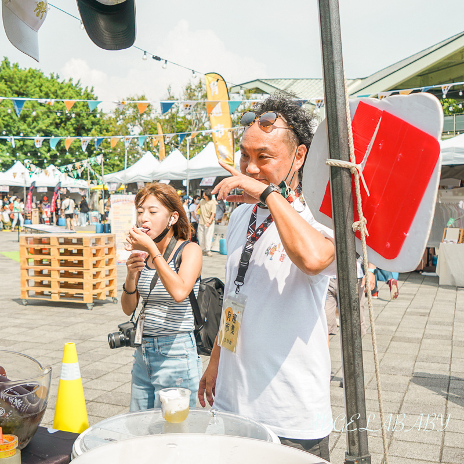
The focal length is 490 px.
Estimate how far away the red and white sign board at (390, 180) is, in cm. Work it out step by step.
Endpoints: (394, 95), (394, 271)
Actual span ~ 36.2 cm
Span in the image = 271 - 95 = 176 px
Depth = focal length * actual span / span in the image = 490 * 36.2 / 176 = 100.8 cm
